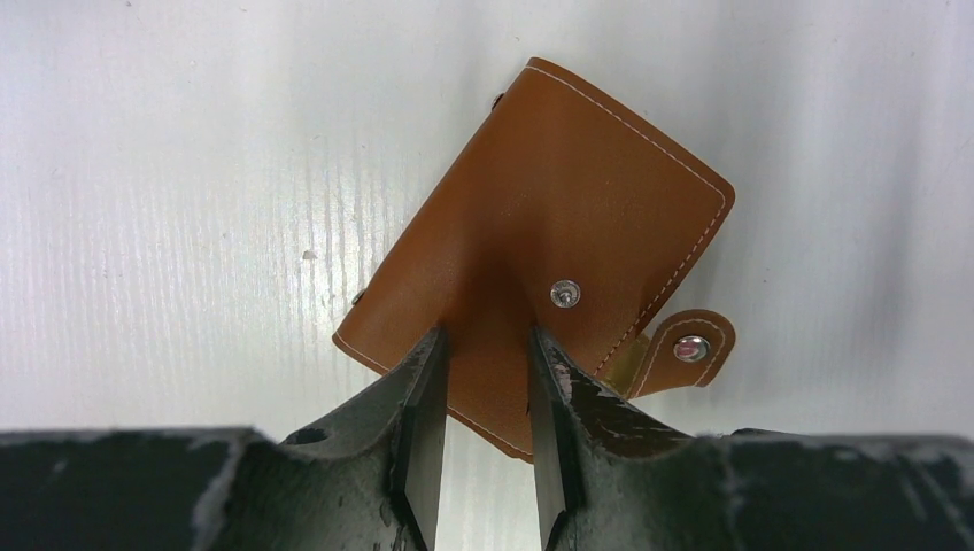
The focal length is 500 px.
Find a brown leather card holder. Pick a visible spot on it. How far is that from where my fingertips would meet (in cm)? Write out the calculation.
Where the fingertips would meet: pixel (488, 339), depth ≈ 14.9 cm
Brown leather card holder: pixel (556, 238), depth ≈ 14.5 cm
Forward = object depth - fingertip depth = 14.5 - 14.9 = -0.4 cm
Right of the fingertips ≈ 2.0 cm
Down from the fingertips ≈ -3.0 cm
Distance = √(forward² + right² + down²) = √((-0.4)² + 2.0² + (-3.0)²) = 3.6 cm
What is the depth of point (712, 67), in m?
0.152
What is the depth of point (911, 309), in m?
0.162
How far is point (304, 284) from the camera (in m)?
0.159
